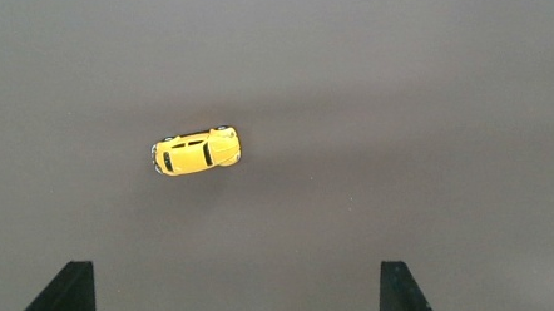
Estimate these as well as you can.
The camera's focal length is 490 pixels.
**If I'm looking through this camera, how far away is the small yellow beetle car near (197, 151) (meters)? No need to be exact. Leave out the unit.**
0.60

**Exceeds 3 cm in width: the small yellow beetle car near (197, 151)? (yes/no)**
Yes

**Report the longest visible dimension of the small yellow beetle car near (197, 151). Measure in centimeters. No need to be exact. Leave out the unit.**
11

